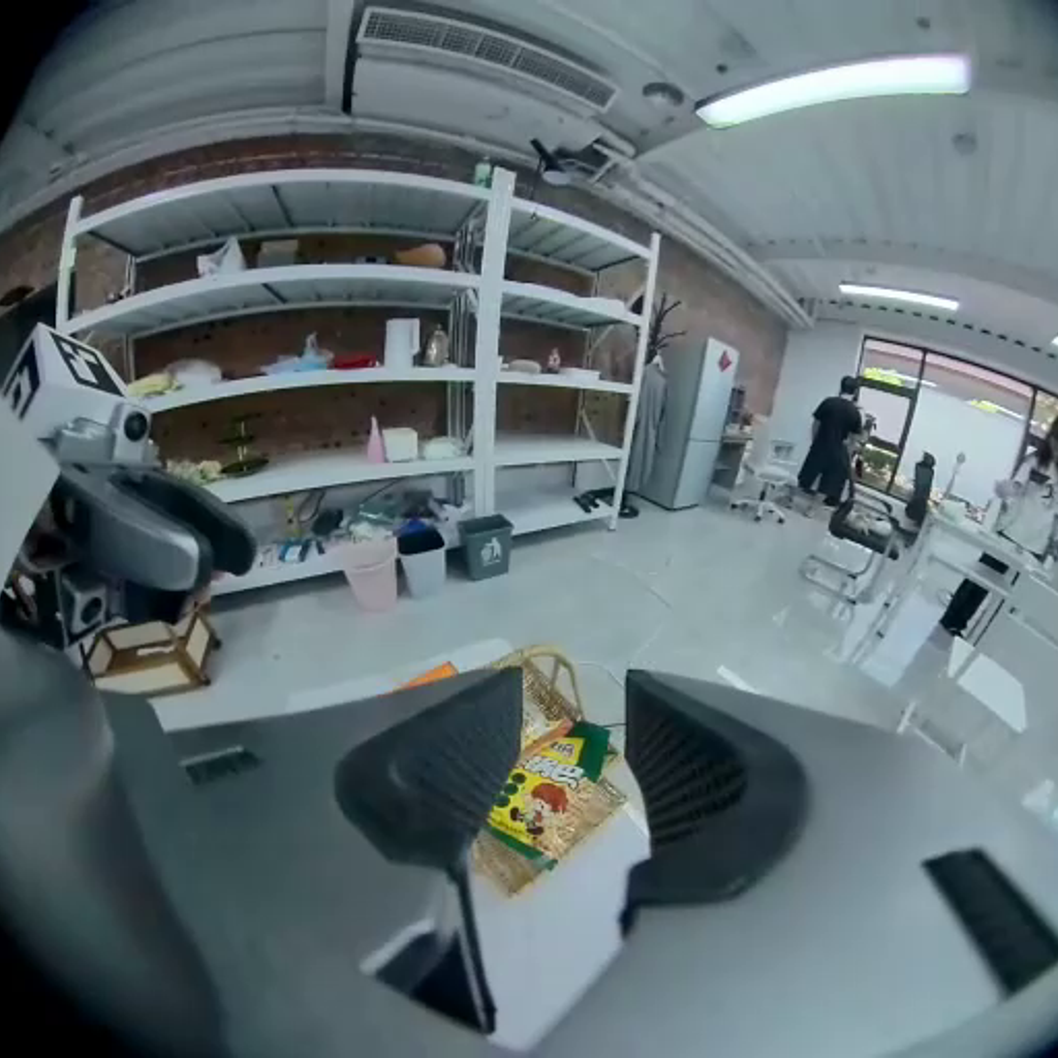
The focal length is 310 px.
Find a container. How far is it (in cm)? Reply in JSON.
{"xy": [484, 538], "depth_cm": 149.9}
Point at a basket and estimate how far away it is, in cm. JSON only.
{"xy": [600, 811], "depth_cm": 35.7}
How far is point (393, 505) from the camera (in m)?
1.651
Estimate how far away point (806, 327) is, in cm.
349.4
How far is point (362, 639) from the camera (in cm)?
111.8
